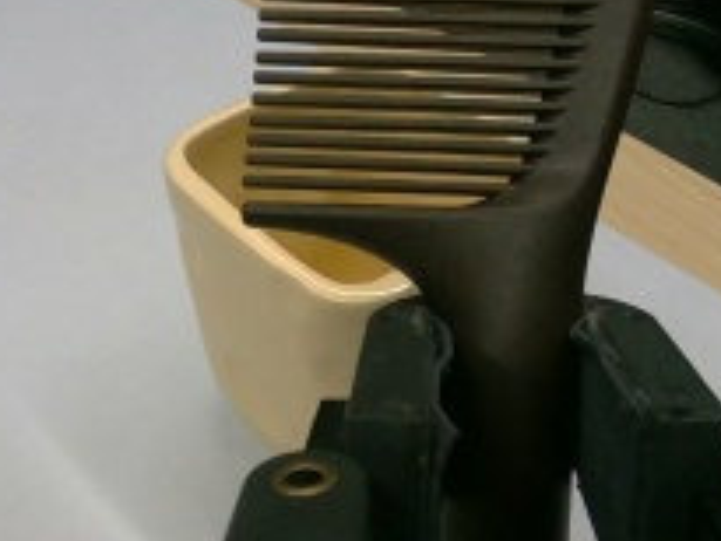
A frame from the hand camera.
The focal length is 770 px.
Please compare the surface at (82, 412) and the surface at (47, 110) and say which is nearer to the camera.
the surface at (82, 412)

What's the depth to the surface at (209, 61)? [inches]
17.3 in or so.

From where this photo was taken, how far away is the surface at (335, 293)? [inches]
Depth: 6.7 in.

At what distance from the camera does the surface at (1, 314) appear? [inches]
Looks like 12.3 in.

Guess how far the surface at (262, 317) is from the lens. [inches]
It's about 7.8 in away.

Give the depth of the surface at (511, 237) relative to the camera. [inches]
It's about 3.1 in away.

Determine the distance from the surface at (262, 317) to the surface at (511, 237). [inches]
About 5.0 in.

